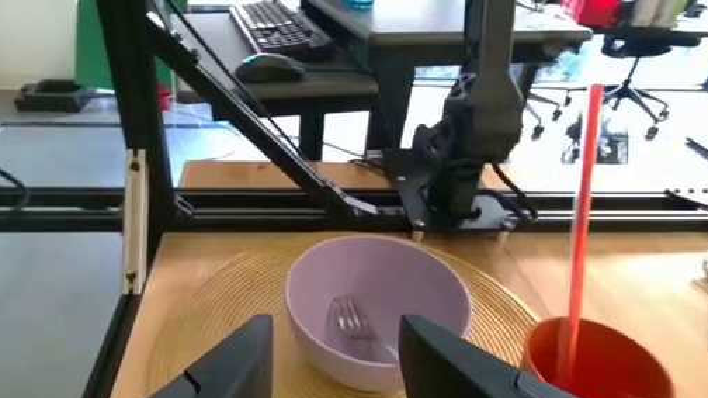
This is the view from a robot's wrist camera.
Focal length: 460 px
- the red straw forward separation from the jaw tips along the gripper's axis (millimetres): 190
- the red straw left-right offset relative to the gripper (millimetres; positive means right): 167
- required lateral move for the metal fork: right
